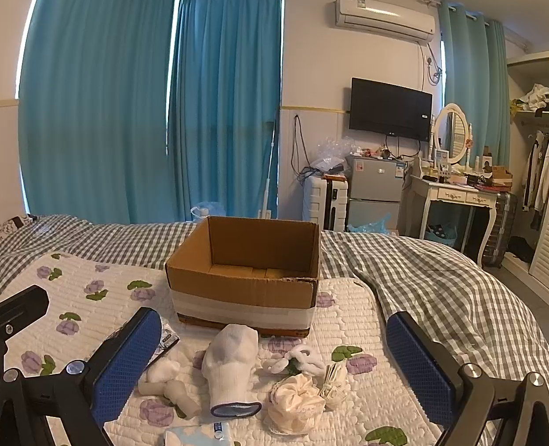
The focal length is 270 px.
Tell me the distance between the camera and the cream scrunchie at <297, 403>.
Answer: That's 247mm.
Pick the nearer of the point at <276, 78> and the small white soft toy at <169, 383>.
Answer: The nearer one is the small white soft toy at <169, 383>.
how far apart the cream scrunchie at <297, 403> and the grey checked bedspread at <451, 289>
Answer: Approximately 331mm.
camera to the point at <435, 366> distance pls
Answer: The point at <435, 366> sits about 65mm away.
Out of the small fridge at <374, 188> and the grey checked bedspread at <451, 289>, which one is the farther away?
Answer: The small fridge, it's more distant.
